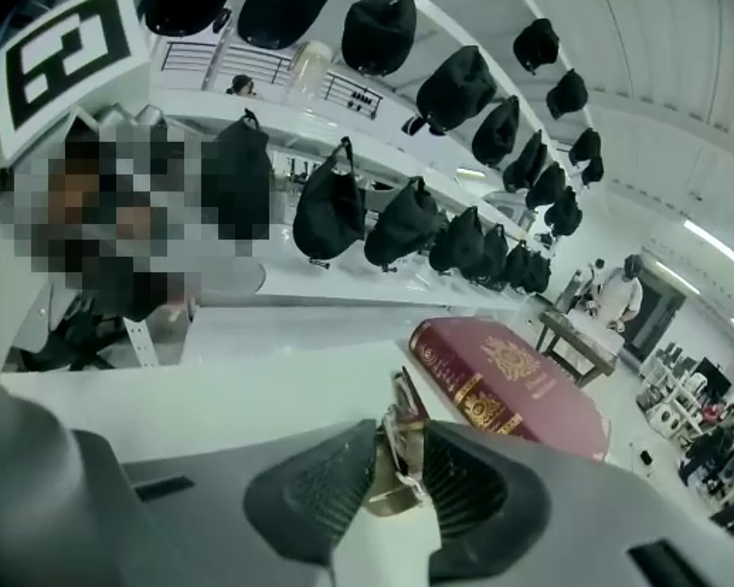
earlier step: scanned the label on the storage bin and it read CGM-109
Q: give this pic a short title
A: gripper at work under rows of hanging caps
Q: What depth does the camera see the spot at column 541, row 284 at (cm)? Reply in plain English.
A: It's roughly 109 cm from the lens.
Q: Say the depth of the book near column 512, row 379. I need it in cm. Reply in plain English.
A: The camera is 17 cm from the book near column 512, row 379.
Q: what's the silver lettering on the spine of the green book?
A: the book is red, with gold decoration
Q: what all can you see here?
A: a thick hardcover, black caps hanging in rows, a gripper holding a small metallic thing, a white table, a person at a workbench, a railing and some shelves.
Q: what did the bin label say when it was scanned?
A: the bin label read CGM-109.
